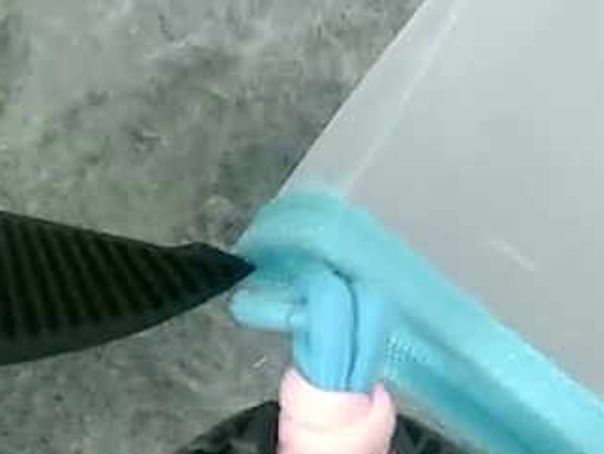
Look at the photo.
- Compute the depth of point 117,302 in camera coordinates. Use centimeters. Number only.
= 15.4
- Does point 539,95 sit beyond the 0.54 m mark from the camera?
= Nope.
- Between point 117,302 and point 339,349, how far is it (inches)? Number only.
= 1.9
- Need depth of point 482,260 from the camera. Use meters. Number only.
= 0.243
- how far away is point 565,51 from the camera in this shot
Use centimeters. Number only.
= 26.2
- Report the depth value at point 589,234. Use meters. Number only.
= 0.249
